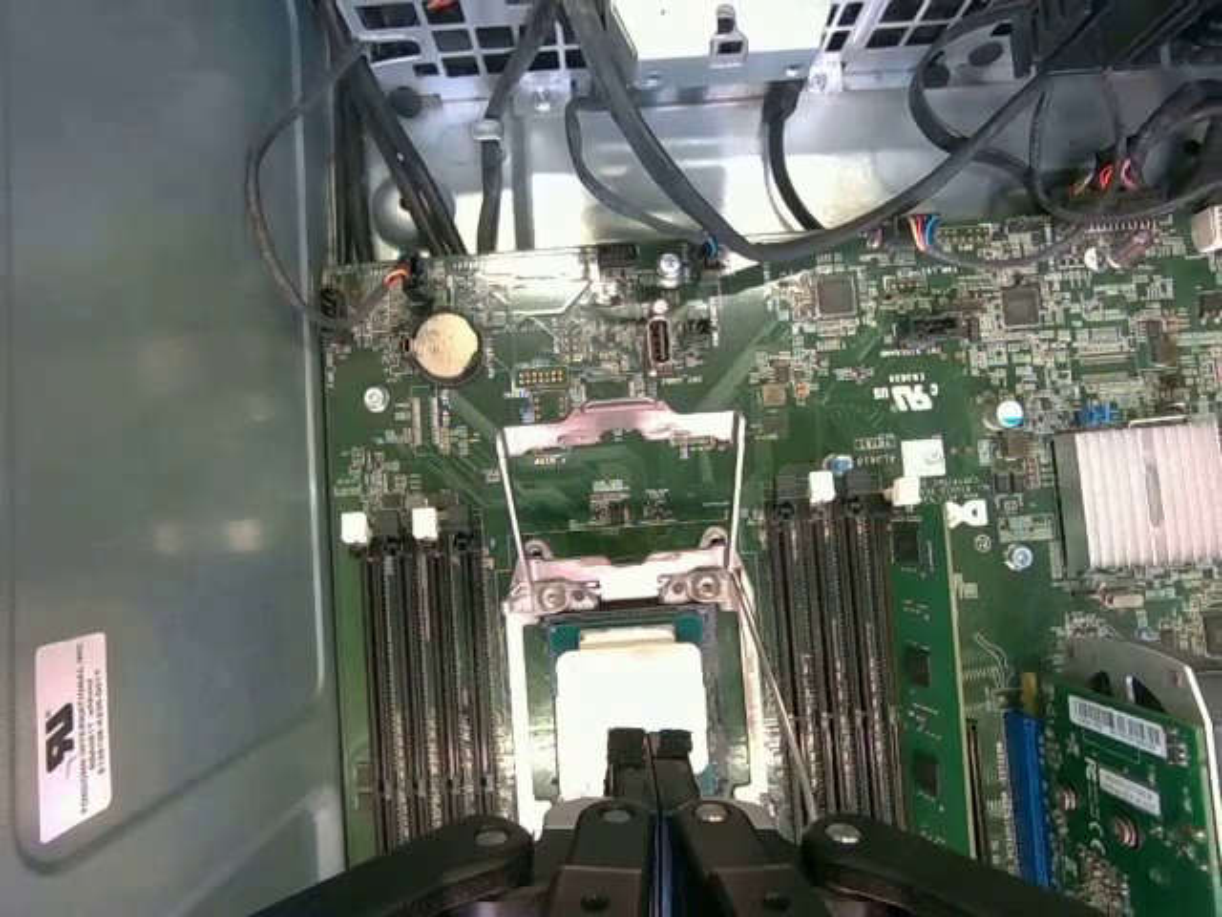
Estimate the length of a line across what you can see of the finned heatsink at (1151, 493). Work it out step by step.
Real size: about 4.1 cm
Edge pixels: (1146, 428), (1158, 567)
Size in the image = sqrt((1158 - 1146)^2 + (567 - 428)^2) = 140 px
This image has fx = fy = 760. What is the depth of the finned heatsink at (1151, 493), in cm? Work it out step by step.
Depth = focal length * real size / size in the image = 760 * 4.1 / 140 = 22.3 cm
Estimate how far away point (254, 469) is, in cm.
19.4
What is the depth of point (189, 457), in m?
0.163
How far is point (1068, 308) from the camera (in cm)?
23.7
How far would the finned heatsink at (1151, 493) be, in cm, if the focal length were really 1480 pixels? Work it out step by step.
Depth = focal length * real size / size in the image = 1480 * 4.1 / 140 = 43.3 cm
